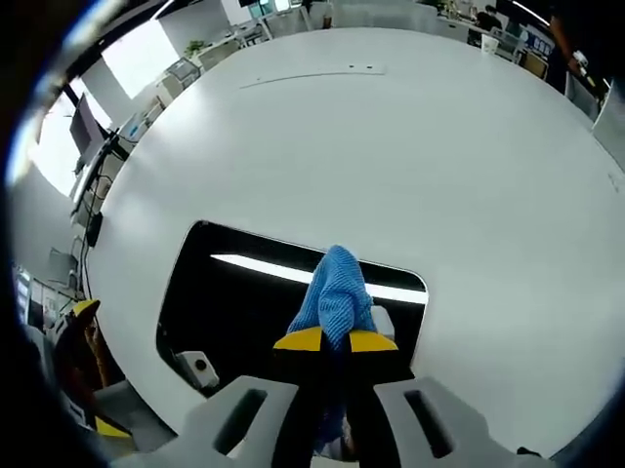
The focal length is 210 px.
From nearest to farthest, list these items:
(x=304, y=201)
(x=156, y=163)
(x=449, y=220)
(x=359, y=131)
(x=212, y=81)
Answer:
1. (x=449, y=220)
2. (x=304, y=201)
3. (x=359, y=131)
4. (x=156, y=163)
5. (x=212, y=81)

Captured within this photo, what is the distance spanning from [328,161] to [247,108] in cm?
20.9

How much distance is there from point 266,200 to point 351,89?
219mm

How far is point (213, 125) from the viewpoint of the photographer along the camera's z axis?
0.28 metres

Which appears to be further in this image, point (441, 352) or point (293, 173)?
point (293, 173)

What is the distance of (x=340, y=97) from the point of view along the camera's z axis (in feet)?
0.78

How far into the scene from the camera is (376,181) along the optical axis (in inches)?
6.73

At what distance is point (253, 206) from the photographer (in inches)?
7.28

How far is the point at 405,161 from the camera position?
17.5cm

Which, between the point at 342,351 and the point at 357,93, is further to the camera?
the point at 357,93

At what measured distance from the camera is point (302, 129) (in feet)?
0.72

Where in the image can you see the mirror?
(244,288)

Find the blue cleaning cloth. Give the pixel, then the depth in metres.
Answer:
(337, 293), 0.105 metres

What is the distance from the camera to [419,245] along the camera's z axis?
0.467 feet

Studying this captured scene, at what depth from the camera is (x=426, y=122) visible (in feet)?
0.64

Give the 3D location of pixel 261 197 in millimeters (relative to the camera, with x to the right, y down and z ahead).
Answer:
(-59, -38, 187)

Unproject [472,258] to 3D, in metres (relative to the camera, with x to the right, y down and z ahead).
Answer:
(0.116, 0.017, 0.129)

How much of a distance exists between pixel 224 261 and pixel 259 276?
0.04 metres

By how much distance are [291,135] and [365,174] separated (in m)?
0.11
